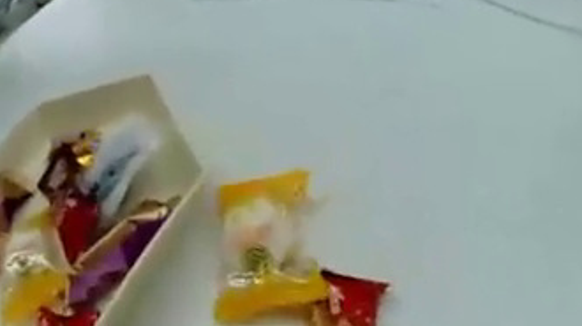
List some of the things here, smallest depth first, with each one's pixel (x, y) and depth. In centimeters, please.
1. yellow candy packet: [32, 281], 14.8 cm
2. purple candy packet: [110, 259], 15.2 cm
3. yellow candy packet: [265, 270], 15.3 cm
4. red snack packet: [76, 215], 15.7 cm

